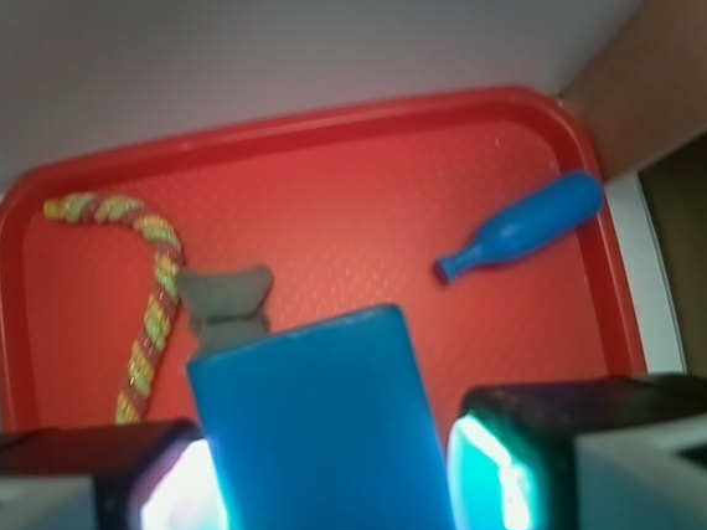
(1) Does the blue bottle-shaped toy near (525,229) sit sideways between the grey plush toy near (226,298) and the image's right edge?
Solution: yes
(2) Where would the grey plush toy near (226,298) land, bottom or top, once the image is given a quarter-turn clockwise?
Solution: top
